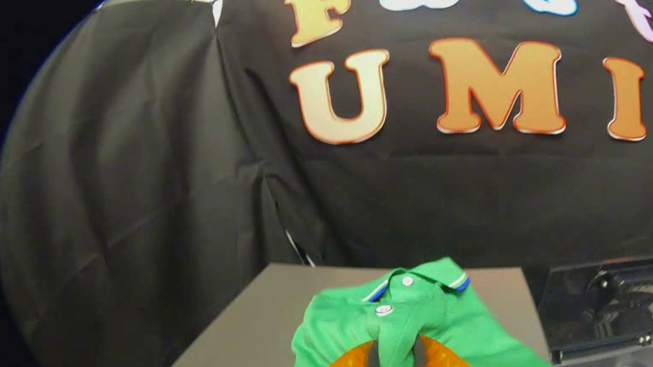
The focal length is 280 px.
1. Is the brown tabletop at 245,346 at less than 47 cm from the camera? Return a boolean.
true
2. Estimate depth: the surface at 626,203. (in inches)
20.0 in, roughly.
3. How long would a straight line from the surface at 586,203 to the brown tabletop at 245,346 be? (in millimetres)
It comes to 984 mm.
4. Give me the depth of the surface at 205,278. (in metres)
0.851 m from the camera.
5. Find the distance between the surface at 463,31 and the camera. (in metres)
About 0.647 m from the camera.
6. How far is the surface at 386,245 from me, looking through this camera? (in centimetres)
It's 98.5 cm away.
